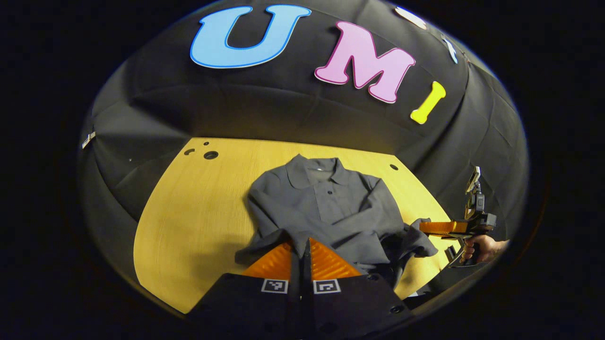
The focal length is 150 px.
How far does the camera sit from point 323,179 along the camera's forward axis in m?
0.481

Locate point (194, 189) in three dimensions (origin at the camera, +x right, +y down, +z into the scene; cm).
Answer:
(-30.0, 5.1, 34.5)

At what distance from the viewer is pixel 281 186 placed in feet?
1.397

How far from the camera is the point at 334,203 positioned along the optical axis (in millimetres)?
406

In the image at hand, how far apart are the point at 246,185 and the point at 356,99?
0.461 meters

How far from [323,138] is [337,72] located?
31.1 centimetres

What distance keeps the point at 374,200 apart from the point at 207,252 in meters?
0.461

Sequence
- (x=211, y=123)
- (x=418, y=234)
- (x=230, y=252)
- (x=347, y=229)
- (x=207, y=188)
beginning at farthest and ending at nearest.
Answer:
(x=211, y=123)
(x=207, y=188)
(x=347, y=229)
(x=230, y=252)
(x=418, y=234)

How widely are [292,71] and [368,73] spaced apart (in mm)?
229

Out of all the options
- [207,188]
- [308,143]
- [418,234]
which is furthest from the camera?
[308,143]

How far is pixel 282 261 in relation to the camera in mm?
93

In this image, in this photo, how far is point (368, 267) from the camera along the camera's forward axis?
22.7cm

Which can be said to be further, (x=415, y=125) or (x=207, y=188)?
(x=415, y=125)

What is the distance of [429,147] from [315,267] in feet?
3.188

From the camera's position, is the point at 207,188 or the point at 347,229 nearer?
the point at 347,229

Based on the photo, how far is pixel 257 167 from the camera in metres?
0.474

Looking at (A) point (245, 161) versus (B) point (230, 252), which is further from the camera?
(A) point (245, 161)

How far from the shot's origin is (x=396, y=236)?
29.3 cm

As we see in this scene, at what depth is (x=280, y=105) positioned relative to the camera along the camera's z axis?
43.9 centimetres

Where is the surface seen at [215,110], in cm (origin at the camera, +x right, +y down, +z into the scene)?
(-29.5, -24.6, 41.3)

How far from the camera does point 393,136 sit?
1.918 feet

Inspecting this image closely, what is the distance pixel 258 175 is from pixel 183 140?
1.294ft

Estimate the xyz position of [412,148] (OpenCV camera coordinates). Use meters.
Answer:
(0.610, -0.155, 0.662)
